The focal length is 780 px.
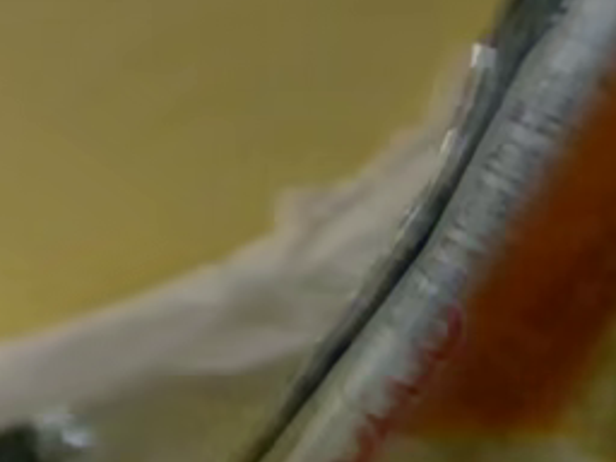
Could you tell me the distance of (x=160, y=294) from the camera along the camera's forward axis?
0.316ft

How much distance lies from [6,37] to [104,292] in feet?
0.104

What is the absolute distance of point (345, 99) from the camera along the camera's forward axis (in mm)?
87

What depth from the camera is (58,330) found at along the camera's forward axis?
0.321 feet

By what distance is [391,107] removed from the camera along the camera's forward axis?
0.087m

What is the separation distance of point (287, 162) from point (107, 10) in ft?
0.085

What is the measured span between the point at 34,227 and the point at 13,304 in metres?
0.011

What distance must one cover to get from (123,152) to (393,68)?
0.105 ft

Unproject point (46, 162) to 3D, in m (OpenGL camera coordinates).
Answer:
(-0.030, 0.008, -0.091)

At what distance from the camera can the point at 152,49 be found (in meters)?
0.086

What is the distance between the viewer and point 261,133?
3.51 inches

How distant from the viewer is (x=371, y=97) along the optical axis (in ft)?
0.286

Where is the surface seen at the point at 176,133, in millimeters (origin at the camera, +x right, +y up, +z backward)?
(-15, 11, -89)

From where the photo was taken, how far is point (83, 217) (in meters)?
0.093

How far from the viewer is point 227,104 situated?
88mm

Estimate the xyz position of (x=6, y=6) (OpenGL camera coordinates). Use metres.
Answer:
(-0.033, 0.024, -0.085)
